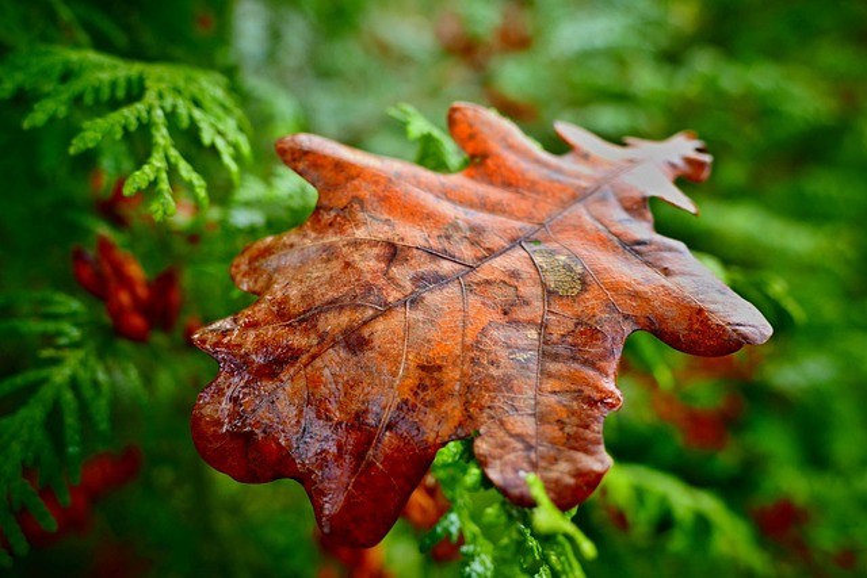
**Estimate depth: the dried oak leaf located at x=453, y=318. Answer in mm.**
138 mm.

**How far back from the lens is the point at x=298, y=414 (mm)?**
I'd estimate 130 mm.

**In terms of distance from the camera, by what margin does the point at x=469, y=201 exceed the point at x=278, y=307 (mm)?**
21 mm more distance.

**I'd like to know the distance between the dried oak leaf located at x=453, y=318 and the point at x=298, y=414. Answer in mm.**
That's roughly 29 mm.

